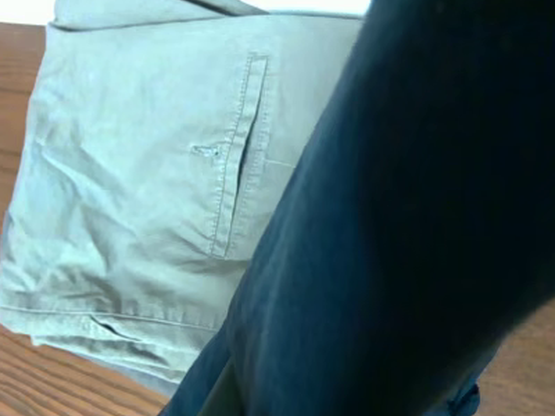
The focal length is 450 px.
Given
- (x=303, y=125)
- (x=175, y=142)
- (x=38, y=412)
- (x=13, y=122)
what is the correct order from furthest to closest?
(x=13, y=122) → (x=38, y=412) → (x=175, y=142) → (x=303, y=125)

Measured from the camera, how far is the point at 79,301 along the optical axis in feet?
1.019

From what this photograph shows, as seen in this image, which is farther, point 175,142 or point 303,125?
point 175,142

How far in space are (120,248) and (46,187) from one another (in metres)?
0.070

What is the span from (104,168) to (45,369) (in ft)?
0.568

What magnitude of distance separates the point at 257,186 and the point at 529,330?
19.5 cm

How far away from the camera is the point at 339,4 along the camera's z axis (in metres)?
0.283

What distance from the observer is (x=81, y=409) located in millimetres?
339

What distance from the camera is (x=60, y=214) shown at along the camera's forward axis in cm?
32.6

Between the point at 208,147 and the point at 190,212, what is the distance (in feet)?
0.156

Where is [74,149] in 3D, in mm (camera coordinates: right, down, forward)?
(-149, -43, 328)

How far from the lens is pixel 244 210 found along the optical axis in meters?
0.309

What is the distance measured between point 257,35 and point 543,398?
28.5cm

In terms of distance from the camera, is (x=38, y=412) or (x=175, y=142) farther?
(x=38, y=412)

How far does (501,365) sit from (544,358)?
2.5 centimetres

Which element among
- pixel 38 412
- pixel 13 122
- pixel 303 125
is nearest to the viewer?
pixel 303 125

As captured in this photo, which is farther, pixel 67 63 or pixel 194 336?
pixel 67 63

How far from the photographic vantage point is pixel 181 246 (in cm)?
31.7

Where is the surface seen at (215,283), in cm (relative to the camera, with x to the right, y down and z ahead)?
(-4.2, 5.1, 30.3)

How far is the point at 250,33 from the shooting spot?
0.969 ft

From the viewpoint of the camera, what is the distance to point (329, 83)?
0.281m

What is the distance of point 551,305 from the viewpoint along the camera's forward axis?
10.92 inches

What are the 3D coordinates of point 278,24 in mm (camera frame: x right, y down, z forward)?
(0, -118, 293)
